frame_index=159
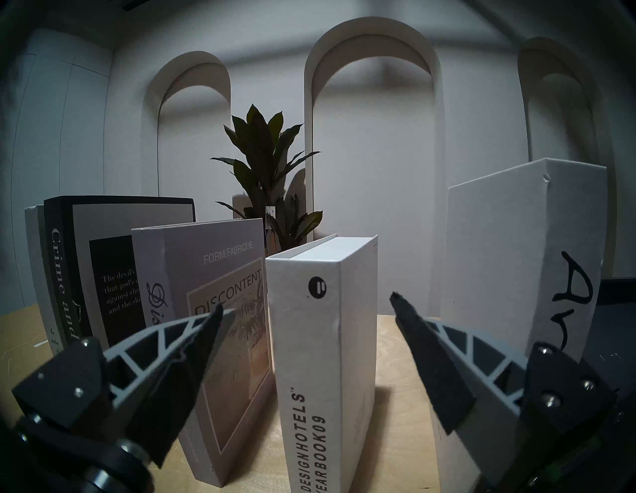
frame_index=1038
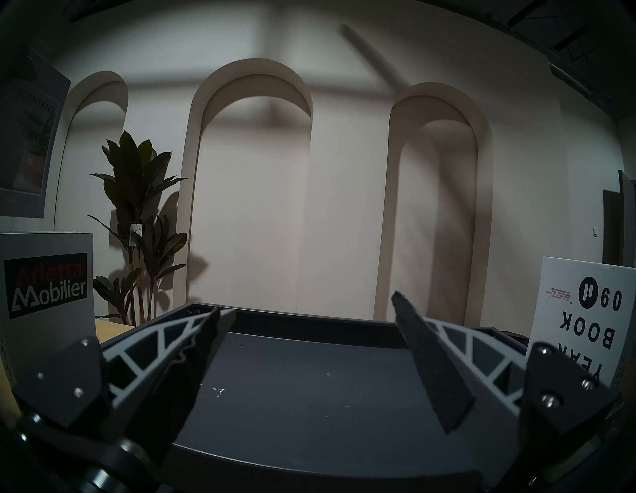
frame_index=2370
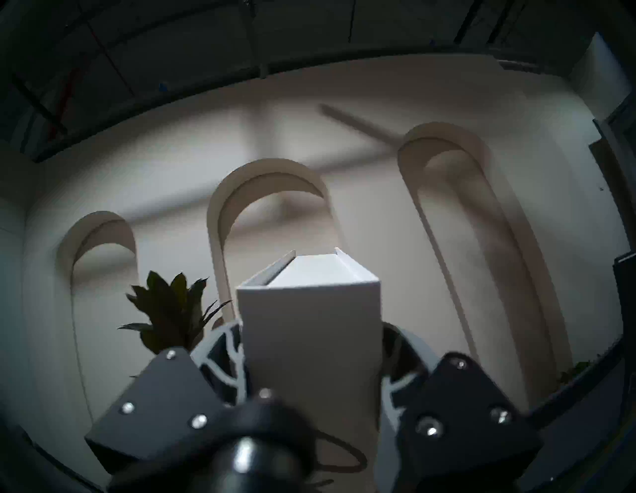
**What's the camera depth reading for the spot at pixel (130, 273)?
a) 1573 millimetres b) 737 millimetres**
a

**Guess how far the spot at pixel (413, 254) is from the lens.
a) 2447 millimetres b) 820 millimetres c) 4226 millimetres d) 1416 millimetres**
d

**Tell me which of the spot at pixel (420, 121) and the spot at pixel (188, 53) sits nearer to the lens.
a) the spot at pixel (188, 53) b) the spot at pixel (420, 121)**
b

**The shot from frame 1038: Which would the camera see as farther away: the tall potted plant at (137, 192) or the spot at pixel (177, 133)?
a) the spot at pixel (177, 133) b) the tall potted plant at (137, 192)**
a

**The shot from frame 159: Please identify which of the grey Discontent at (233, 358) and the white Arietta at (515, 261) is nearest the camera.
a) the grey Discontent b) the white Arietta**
b

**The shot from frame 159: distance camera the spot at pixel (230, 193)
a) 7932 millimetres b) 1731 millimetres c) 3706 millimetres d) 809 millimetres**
b

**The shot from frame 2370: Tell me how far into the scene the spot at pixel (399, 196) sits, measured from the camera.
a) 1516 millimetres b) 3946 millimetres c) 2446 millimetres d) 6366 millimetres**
a

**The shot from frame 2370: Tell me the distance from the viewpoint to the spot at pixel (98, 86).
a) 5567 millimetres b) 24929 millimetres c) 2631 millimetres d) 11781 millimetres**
c

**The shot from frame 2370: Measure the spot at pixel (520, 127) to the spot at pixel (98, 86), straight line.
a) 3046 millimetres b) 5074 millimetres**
b

